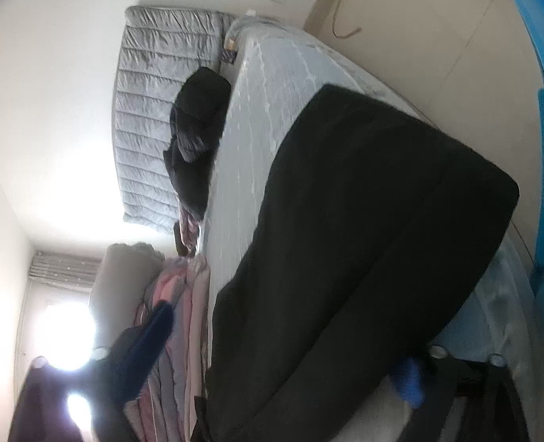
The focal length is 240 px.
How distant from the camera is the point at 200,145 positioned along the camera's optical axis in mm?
707

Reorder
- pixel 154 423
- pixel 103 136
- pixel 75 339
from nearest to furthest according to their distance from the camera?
pixel 154 423 → pixel 103 136 → pixel 75 339

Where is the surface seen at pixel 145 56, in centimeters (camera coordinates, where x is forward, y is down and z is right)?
(89.6, -83.3, -62.0)

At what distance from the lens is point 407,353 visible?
0.212 ft

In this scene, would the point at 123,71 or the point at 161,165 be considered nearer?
the point at 123,71

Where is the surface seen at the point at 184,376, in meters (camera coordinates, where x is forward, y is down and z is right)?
(0.487, 0.380, -0.218)

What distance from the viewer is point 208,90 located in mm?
641

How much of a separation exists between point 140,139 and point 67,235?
5.777ft

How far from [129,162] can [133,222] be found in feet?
2.218

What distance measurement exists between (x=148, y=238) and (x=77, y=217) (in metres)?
0.809

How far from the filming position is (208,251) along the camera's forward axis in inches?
23.21

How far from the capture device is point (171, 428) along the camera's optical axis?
45.8 centimetres

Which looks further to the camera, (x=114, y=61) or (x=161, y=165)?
(x=161, y=165)

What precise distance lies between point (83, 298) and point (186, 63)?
270.0 centimetres

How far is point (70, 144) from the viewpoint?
1.260 m

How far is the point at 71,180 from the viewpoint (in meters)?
1.492

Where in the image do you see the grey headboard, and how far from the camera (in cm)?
(155, 121), 118.6 cm

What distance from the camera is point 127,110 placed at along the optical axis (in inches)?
44.41
